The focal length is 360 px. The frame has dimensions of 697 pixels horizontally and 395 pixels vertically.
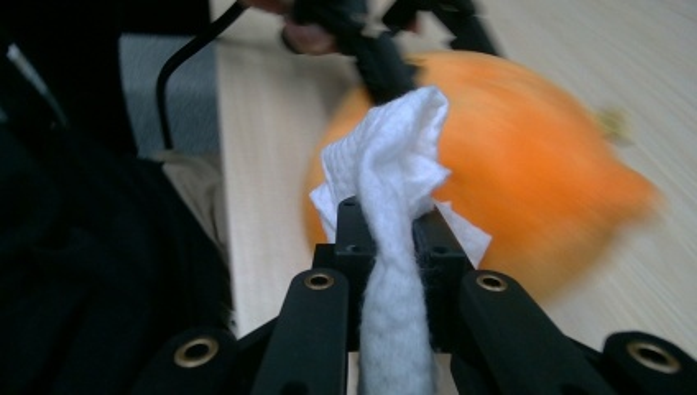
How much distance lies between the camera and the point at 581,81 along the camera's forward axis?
11.93 inches

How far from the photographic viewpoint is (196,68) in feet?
4.414

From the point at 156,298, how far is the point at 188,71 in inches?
51.63

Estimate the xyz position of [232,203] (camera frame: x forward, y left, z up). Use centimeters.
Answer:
(21.3, 6.9, -0.4)

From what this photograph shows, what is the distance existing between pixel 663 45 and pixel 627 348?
428mm

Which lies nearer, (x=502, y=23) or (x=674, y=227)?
(x=674, y=227)

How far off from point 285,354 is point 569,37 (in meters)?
0.413

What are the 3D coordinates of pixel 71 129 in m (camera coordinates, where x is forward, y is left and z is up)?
(0.321, 0.251, 0.062)

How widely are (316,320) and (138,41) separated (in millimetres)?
1748

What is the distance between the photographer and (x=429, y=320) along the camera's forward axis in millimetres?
76

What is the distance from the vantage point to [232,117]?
25.7cm

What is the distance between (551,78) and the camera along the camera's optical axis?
0.304m

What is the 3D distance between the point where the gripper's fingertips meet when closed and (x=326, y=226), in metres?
0.016

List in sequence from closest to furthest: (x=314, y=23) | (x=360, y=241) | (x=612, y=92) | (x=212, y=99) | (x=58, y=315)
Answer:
(x=360, y=241) → (x=314, y=23) → (x=58, y=315) → (x=612, y=92) → (x=212, y=99)

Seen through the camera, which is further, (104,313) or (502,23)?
(502,23)

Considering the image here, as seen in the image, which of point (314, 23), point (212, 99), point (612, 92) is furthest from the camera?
point (212, 99)

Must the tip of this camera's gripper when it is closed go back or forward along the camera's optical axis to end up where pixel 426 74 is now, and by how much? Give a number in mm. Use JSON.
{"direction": "forward", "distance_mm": 38}

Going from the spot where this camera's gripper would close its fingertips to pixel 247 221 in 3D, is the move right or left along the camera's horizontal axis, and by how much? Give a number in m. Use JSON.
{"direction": "left", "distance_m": 0.067}

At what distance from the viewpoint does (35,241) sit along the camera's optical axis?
0.208 meters

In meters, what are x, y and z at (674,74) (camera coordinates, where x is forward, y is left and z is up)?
(0.315, -0.289, 0.108)

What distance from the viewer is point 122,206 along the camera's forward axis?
267 mm

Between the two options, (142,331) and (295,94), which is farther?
(295,94)

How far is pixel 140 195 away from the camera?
28.9 cm

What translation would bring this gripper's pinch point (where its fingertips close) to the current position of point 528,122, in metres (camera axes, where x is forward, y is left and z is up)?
(0.011, -0.054, 0.032)

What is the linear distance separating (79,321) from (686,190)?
0.390 m

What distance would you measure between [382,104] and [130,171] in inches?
10.15

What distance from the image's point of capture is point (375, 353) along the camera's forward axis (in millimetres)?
69
